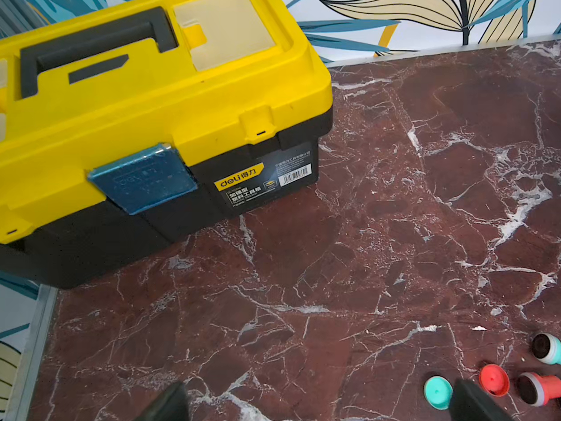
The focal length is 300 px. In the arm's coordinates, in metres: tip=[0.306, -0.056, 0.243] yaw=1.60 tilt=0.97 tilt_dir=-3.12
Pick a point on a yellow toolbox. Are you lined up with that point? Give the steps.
Yellow toolbox: pixel (83, 139)
Spot straight below the gripper: (318, 397)
Error right in the picture ≈ -0.171 m
Error up in the picture ≈ 0.153 m
Picture right, in the arm's axes = (cos(yaw), sin(yaw)) = (cos(1.60), sin(1.60)) = (-0.029, 1.000)
Picture up, in the arm's axes = (-sin(yaw), cos(yaw)) = (-1.000, -0.029)
Move = error right · picture right + error up · picture up = -0.171 · (-0.029, 1.000) + 0.153 · (-1.000, -0.029) = (-0.148, -0.175) m
Target = tip + move = (0.306, -0.056) + (-0.148, -0.175) = (0.158, -0.231) m
Distance to move = √((-0.148)² + (-0.175)²) = 0.229 m
Lined up (within 0.02 m)? 0.229 ≥ 0.02, so no
